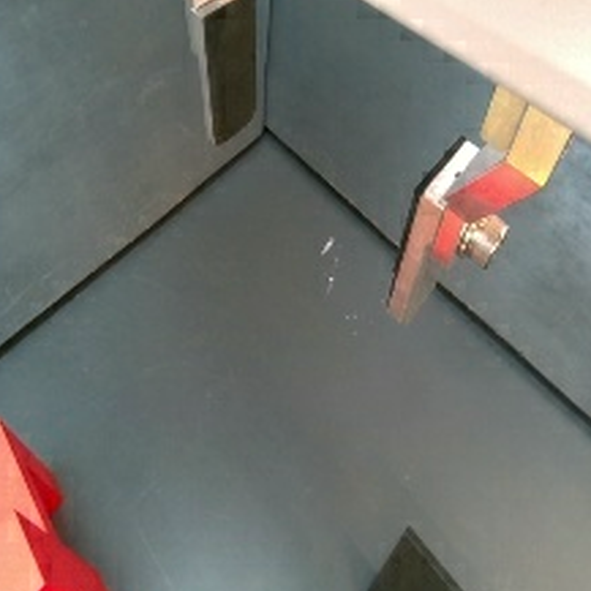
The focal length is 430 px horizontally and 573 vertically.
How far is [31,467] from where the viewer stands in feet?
0.795

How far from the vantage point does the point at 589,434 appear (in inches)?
12.04

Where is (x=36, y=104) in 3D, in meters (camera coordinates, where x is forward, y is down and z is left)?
(0.319, -0.111, 0.200)

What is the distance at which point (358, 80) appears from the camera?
1.202ft

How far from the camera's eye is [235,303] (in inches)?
13.69

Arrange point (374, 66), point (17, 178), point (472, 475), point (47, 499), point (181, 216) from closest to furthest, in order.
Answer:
point (47, 499) → point (472, 475) → point (17, 178) → point (374, 66) → point (181, 216)

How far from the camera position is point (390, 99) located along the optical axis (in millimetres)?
350

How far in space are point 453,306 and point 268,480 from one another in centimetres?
18.3

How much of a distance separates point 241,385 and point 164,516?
8.3cm

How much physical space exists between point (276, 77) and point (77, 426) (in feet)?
0.989

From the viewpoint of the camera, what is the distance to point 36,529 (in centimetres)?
19.1

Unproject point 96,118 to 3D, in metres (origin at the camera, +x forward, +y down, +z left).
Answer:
(0.343, -0.110, 0.164)

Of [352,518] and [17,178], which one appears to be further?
[17,178]

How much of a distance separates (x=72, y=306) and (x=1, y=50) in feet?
0.501

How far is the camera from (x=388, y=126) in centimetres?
35.8

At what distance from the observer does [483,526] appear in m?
0.276

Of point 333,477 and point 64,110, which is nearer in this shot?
point 333,477

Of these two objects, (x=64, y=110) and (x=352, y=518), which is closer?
(x=352, y=518)

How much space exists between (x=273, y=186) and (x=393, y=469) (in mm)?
222

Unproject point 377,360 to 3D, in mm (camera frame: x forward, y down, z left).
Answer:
(328, 37, -62)

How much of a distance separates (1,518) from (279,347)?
0.189 meters

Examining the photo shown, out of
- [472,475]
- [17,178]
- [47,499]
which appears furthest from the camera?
[17,178]

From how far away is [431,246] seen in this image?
0.381 feet
